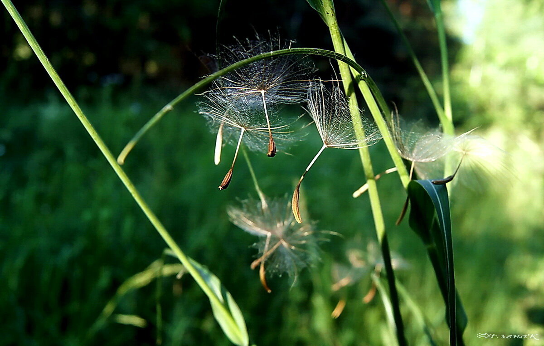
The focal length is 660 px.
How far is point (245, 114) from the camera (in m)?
0.166
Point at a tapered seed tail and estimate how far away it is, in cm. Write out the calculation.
Pixel: (296, 203)
Edges: (296, 221), (301, 177)
Apparent size = sqrt((301 - 296)^2 + (221 - 177)^2) = 44 px
Real size ≈ 1.1 cm
Distance from the camera = focal length * real size / apparent size = 660 * 1.1 / 44 = 16.5 cm
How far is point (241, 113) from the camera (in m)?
0.166
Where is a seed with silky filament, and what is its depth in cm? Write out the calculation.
Pixel: (332, 128)
Edges: (300, 222), (342, 91)
Apparent size = sqrt((342 - 300)^2 + (222 - 91)^2) = 138 px
Real size ≈ 3.4 cm
Distance from the camera = focal length * real size / apparent size = 660 * 3.4 / 138 = 16.3 cm
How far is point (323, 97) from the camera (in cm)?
16.6
